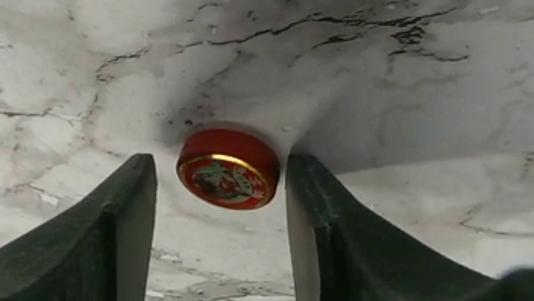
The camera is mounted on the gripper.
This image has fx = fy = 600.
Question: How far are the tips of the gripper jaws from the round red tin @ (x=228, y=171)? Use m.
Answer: Something like 0.005 m.

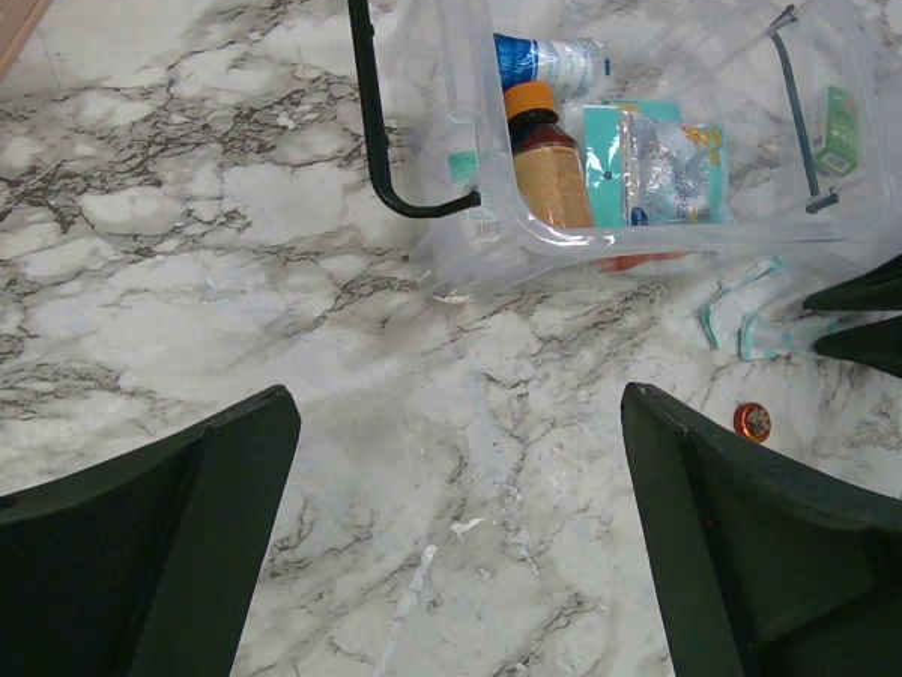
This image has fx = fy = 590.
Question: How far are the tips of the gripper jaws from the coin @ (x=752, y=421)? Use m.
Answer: Something like 0.289 m.

